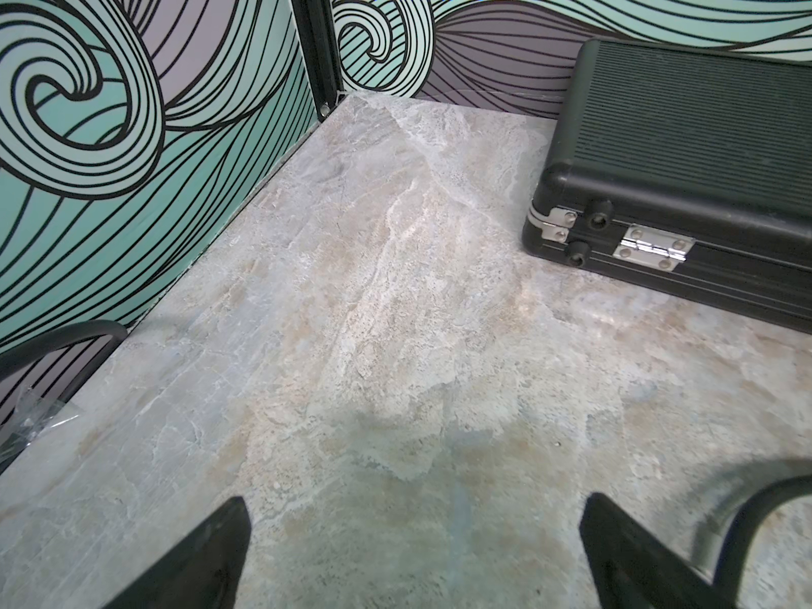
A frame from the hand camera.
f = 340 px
the black ribbed case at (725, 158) left/right from fingers (mm; positive means right): 177
the black ribbed case approach depth from the gripper tips (mm): 148
Tool tip up/down in camera frame to the black ribbed case: up
